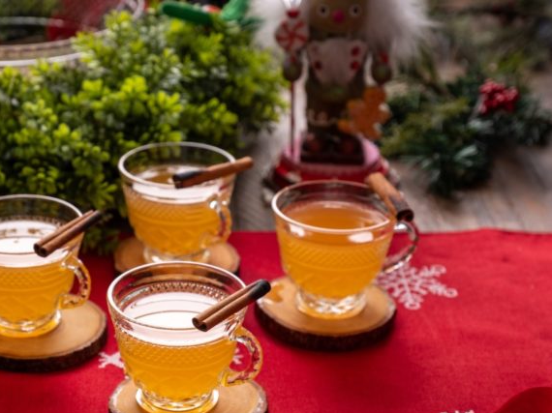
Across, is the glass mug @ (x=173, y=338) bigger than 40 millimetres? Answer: Yep
